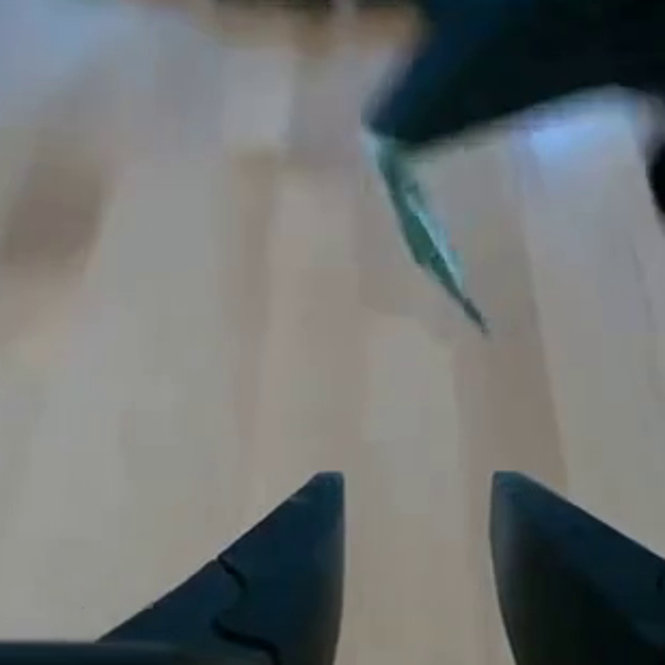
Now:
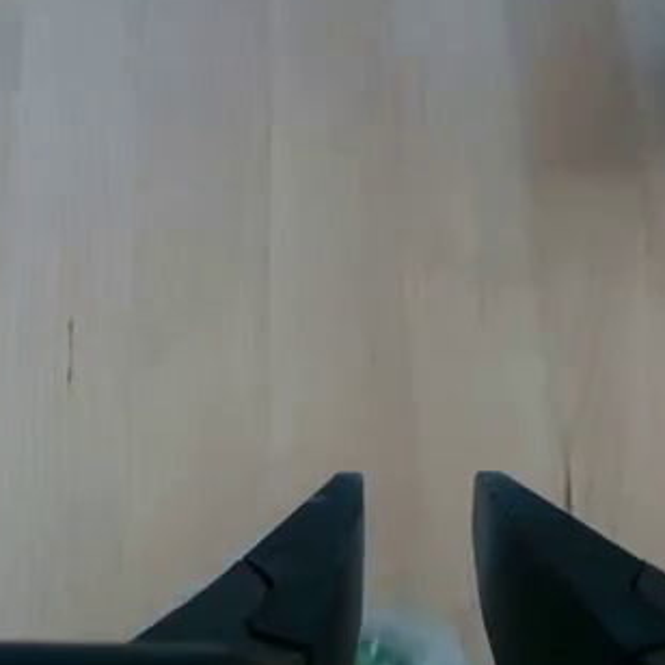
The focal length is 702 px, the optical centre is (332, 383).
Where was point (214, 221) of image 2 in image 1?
hidden
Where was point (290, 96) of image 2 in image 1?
[268, 473]
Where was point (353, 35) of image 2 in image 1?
[327, 422]
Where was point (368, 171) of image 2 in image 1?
hidden
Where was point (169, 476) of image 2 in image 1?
out of view
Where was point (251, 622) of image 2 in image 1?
on the gripper
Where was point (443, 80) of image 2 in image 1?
[402, 468]
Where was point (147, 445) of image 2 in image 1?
out of view
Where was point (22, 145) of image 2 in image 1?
[22, 504]
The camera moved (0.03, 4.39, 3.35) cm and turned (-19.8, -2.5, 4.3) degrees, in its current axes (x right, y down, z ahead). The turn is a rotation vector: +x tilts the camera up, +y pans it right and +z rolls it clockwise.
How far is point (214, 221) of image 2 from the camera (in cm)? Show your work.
Match in image 1: hidden, so can't triangulate
Depth by eye ≈ 24.5 cm
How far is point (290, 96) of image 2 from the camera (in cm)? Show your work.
Match in image 1: (268, 473)
Lens distortion: small
Corrected for the turn = (268, 473) rotated by (19.8, 2.5, -4.3) degrees = (296, 231)
Disparity in y = 231 − 96 = 135 px
Pixels from centre = 231 − 383 = -152 px
Depth = (focal length × move down − pixels from centre × move ahead) ÷ disparity = (702 × 4.39 − (-152) × 3.35) ÷ 135 = (3081.78 − (-509.2)) ÷ 135 = 3590.98 ÷ 135 = 26.6 cm
